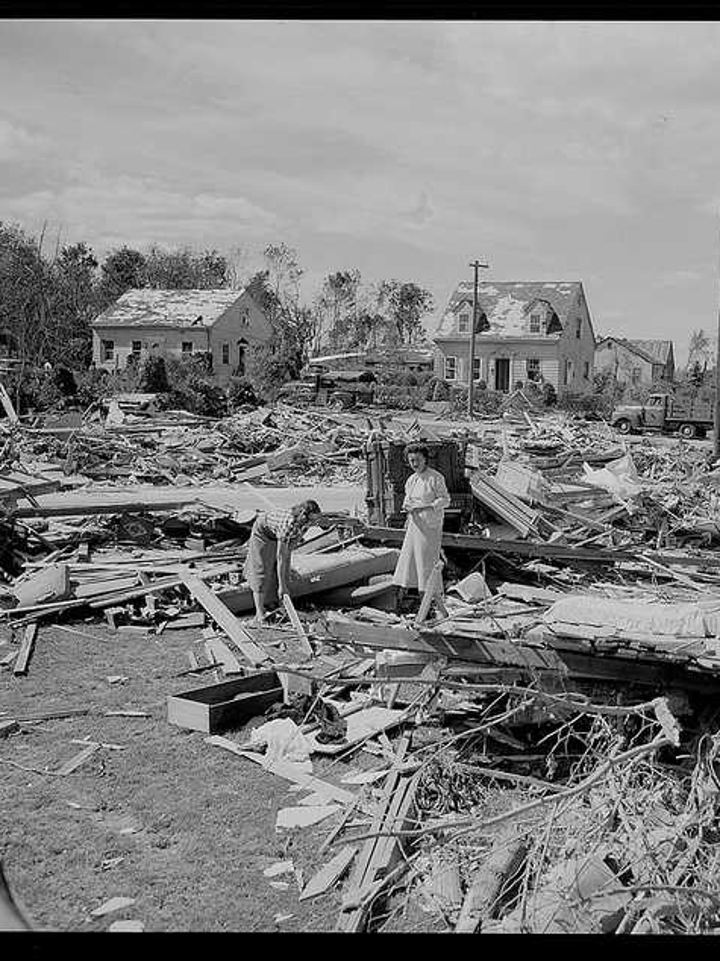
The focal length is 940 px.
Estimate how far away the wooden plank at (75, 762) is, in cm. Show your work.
Opposite edges: (58, 777), (98, 743)
True size ≈ 38.5 cm
Apparent size = √((98 - 58)² + (777 - 743)²) = 52 px
Distance from the camera = focal length · true size / apparent size = 940 · 38.5 / 52 = 696.0 cm
